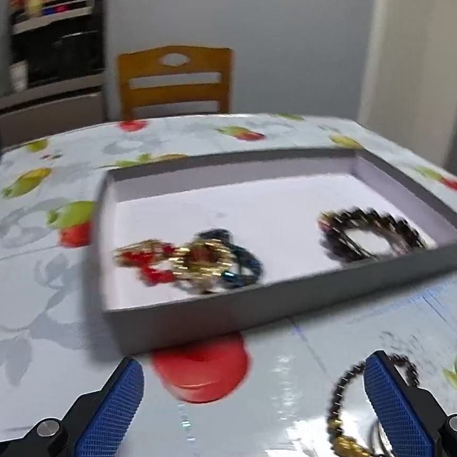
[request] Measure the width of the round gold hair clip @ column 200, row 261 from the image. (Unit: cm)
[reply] 3.9
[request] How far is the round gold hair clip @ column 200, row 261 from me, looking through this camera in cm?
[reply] 22.3
